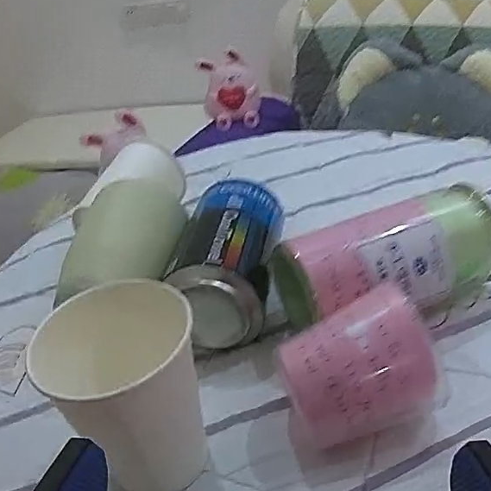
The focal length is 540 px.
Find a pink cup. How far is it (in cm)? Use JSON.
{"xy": [360, 370], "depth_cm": 22.7}
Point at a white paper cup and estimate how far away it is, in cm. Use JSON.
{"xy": [110, 355], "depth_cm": 23.5}
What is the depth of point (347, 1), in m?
1.049
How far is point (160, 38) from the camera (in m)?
1.371
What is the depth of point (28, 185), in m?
1.229
